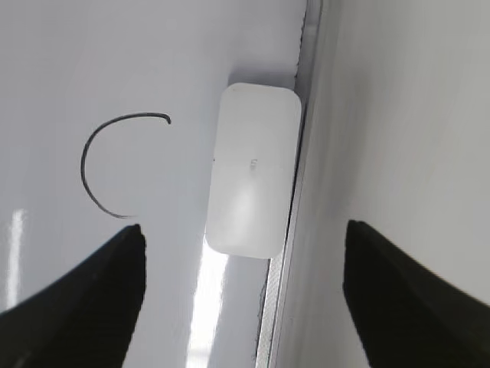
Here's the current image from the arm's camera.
How far away is the eraser at pixel (x=253, y=171) from the hand's fingertips?
roughly 16.1 cm
